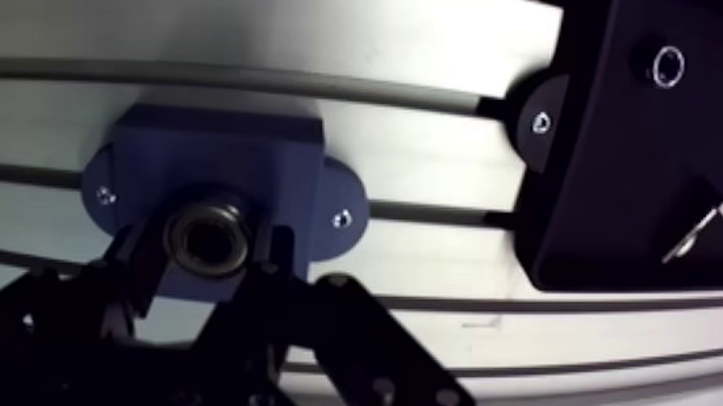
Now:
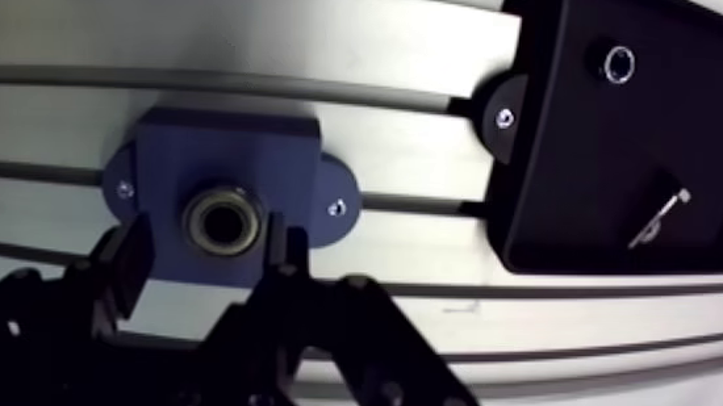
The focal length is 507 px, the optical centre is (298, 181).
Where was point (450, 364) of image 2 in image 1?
[462, 379]
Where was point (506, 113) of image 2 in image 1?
[543, 117]
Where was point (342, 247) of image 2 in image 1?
[347, 260]
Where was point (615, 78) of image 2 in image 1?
[663, 81]
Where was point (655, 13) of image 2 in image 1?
[706, 10]
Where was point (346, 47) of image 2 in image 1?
[362, 39]
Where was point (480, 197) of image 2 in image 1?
[508, 207]
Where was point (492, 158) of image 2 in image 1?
[524, 165]
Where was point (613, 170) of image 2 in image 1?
[652, 180]
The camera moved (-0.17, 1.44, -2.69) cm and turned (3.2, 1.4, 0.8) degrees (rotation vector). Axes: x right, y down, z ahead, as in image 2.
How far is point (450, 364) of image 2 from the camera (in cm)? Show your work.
In image 1: (462, 379)
Lens distortion: too large to triangulate
Depth by eye ~ 28.3 cm
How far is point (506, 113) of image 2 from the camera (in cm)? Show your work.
In image 1: (543, 117)
Lens distortion: too large to triangulate
Depth by eye ~ 20.7 cm
